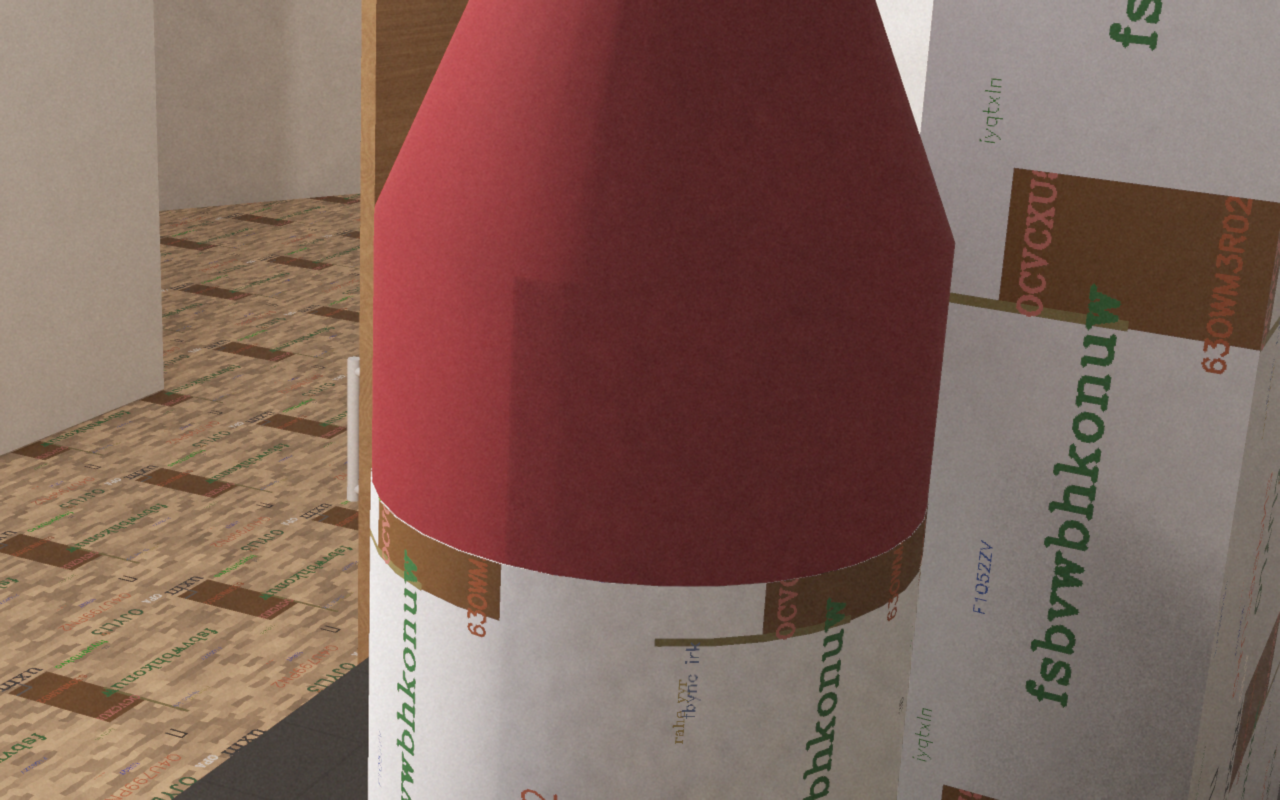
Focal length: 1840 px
The z-distance from the camera to the point at (737,713) is twenty-two centimetres.
The point at (131,599) lies at roughly two hundred one centimetres from the camera.
Between the point at (1076,699) and the point at (135,1), the greater distance from the camera belongs to the point at (135,1).
Measured point to point, the point at (131,599) and the point at (611,24) are one hundred ninety centimetres apart.
The point at (1176,73) is at a depth of twenty-five centimetres.
The segment joining the point at (1089,315) and the point at (1076,699) has a length of six centimetres.
Looking at the point at (611,24) and the point at (1089,315), the camera sits closer to the point at (611,24).
The segment joining the point at (737,713) and the point at (135,1) has a length of two hundred forty-five centimetres.
